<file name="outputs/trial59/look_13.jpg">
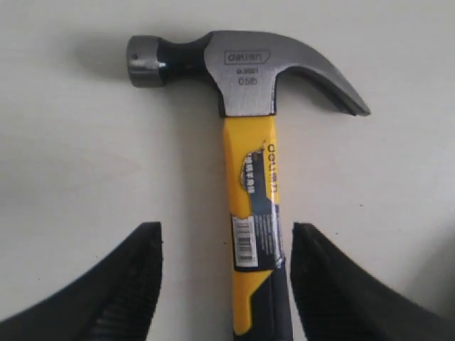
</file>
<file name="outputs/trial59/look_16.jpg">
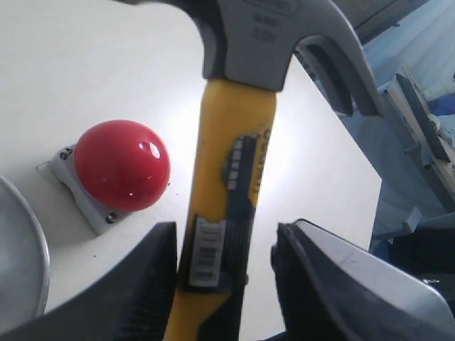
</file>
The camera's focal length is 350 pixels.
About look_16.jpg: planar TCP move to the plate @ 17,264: left by 15.3 centimetres, down by 9.2 centimetres
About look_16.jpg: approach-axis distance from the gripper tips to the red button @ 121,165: 17.0 centimetres
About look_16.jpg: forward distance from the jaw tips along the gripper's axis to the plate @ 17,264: 11.2 centimetres
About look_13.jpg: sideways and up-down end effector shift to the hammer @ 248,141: right by 0.8 centimetres, up by 2.2 centimetres
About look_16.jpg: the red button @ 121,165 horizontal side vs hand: left
